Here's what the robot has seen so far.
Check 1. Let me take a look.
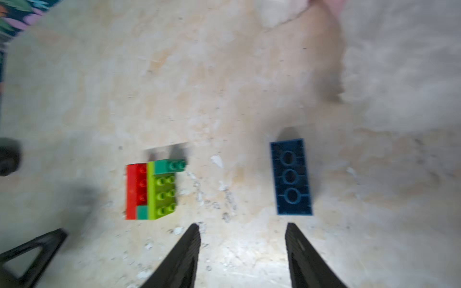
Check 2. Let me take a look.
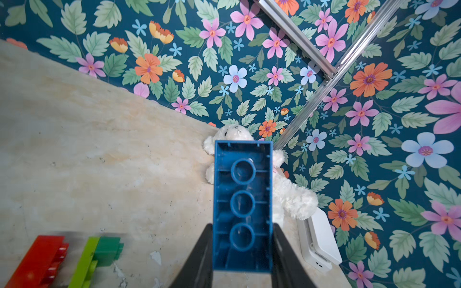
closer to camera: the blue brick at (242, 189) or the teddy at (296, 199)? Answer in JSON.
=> {"result": "blue brick"}
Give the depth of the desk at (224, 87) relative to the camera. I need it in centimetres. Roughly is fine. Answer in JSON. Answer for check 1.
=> {"result_cm": 21}
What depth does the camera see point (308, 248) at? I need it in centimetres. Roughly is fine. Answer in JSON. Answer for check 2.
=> {"result_cm": 39}
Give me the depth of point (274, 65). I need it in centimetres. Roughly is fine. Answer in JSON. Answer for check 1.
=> {"result_cm": 19}
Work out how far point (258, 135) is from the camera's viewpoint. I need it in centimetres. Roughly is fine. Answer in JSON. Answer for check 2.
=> {"result_cm": 74}
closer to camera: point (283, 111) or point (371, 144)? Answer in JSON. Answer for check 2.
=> {"result": "point (371, 144)"}
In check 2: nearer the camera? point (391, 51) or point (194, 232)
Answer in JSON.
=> {"result": "point (194, 232)"}
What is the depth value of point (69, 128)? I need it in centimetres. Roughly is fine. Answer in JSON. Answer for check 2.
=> {"result_cm": 28}
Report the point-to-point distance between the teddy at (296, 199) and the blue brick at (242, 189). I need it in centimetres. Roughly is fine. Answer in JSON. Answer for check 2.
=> {"result_cm": 30}
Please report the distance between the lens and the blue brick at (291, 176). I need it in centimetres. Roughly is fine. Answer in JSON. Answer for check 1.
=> {"result_cm": 16}
